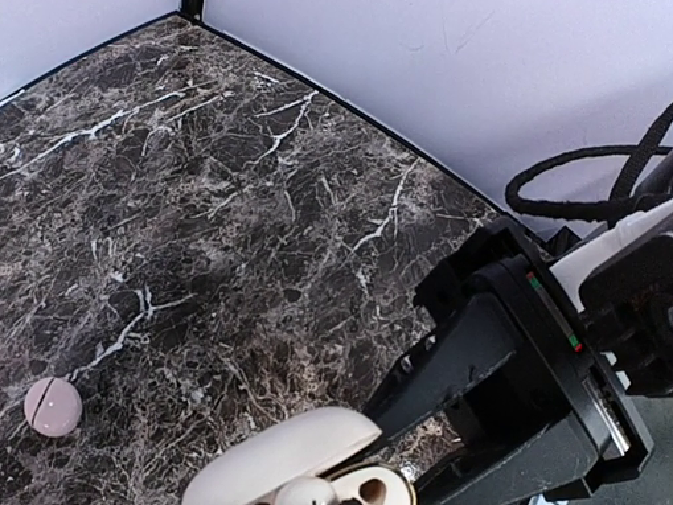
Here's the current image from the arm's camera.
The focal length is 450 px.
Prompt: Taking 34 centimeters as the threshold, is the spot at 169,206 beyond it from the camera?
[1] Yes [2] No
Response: [1]

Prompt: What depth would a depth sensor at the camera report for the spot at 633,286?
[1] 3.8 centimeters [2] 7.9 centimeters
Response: [2]

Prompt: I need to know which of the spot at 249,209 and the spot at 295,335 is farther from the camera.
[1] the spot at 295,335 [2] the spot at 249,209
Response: [2]

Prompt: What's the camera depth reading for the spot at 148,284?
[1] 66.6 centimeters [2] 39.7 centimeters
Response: [2]

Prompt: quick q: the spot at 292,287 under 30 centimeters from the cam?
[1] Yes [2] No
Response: [2]

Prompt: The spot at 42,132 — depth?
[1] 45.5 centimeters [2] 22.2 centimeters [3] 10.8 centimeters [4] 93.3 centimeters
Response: [1]

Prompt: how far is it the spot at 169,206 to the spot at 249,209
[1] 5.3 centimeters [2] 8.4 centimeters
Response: [2]

